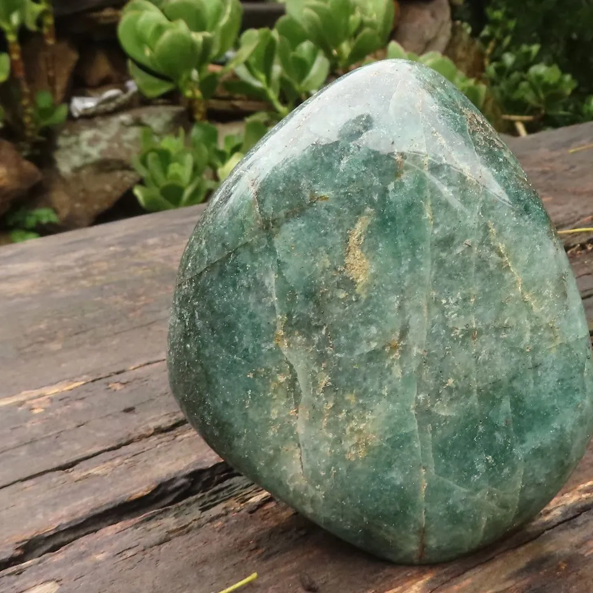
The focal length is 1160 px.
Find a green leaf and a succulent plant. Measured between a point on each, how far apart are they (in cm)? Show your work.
Green leaf: at (176, 53), depth ≈ 86.8 cm
Succulent plant: at (279, 69), depth ≈ 93.2 cm
Difference in the image plane ≈ 7.1 cm
Depth difference = 93.2 − 86.8 = 6.4 cm
Distance = √(difference in the image plane² + depth difference²) = √(7.1² + 6.4²) = 9.6 cm
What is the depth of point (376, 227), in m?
0.502
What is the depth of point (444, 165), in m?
0.504
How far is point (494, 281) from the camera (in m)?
0.507
